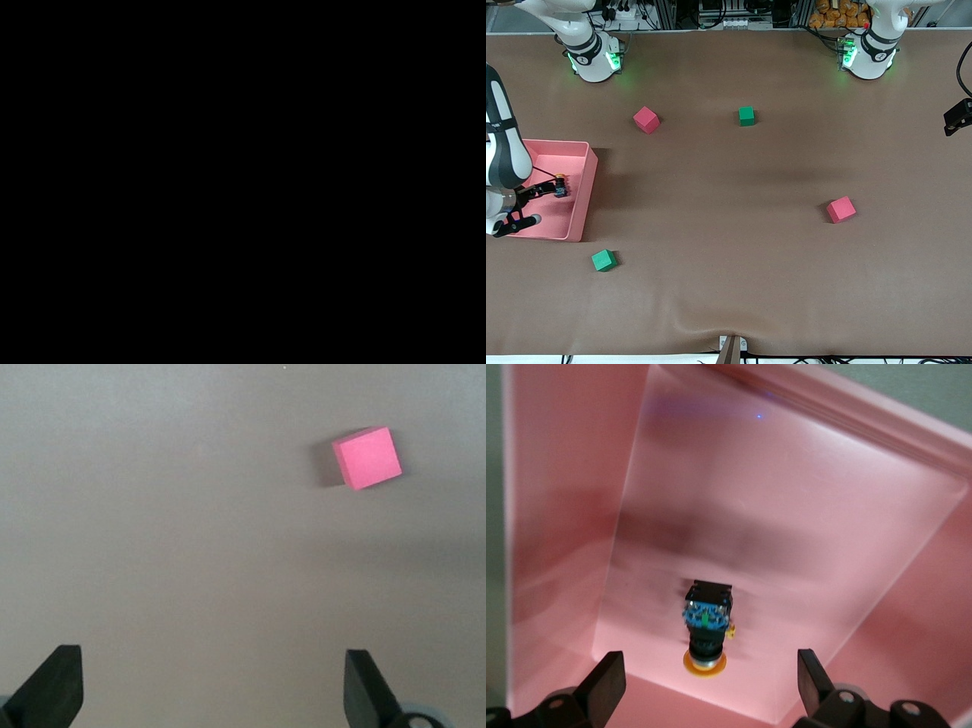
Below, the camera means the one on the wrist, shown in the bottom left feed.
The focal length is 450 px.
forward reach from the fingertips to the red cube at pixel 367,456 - 14.6 inches
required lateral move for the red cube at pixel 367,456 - right
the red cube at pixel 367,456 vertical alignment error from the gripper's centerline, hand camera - up: 3.5 inches
